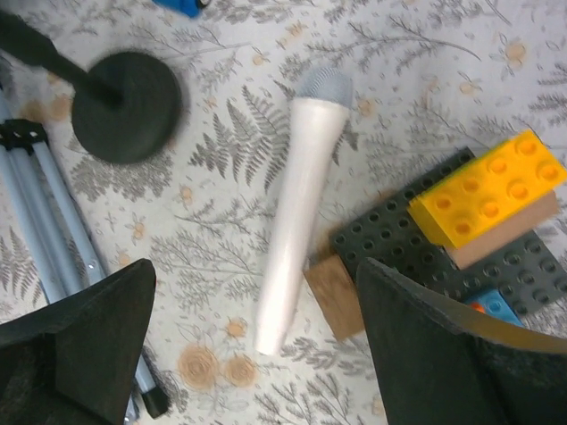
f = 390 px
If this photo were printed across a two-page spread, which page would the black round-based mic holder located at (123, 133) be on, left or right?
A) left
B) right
A)
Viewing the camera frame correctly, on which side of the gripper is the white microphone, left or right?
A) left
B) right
B)
